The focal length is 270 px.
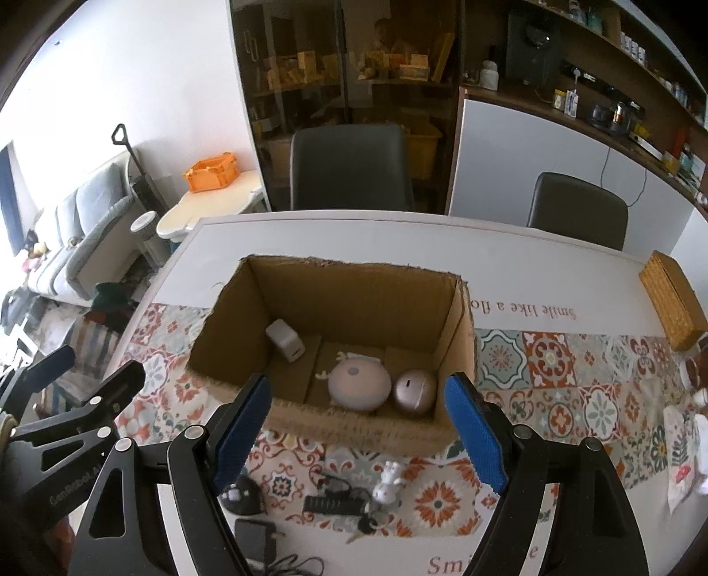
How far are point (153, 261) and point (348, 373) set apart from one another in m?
1.650

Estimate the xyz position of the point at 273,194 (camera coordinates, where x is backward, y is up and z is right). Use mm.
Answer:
(-1212, 540, -413)

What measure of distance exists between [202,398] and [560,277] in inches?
26.63

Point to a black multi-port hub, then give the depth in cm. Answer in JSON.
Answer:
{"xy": [337, 504], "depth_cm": 22.8}

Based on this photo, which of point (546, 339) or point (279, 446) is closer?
point (279, 446)

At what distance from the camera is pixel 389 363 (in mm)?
345

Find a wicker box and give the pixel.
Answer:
[673, 306]

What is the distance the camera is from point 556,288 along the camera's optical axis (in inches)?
16.82

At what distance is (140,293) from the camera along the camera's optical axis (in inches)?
58.98

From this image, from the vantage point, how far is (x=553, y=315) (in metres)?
0.391

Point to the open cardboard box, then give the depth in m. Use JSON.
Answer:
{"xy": [456, 319], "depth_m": 0.252}

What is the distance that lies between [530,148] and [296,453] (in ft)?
3.647

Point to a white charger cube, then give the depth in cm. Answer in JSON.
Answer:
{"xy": [286, 339], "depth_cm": 32.4}

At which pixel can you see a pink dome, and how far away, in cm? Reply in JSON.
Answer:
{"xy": [359, 384], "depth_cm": 29.1}

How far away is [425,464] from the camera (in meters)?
0.274

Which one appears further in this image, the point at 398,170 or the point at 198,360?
the point at 398,170

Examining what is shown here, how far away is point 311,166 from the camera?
79.7 centimetres

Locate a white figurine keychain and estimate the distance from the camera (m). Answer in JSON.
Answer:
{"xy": [386, 485], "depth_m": 0.243}

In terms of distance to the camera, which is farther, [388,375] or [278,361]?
[278,361]

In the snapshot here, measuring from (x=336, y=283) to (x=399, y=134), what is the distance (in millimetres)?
703

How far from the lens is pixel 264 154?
1.048 metres

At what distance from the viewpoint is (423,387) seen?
293 mm

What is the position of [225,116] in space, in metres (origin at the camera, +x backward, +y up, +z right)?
(-1.140, 1.069, -0.757)
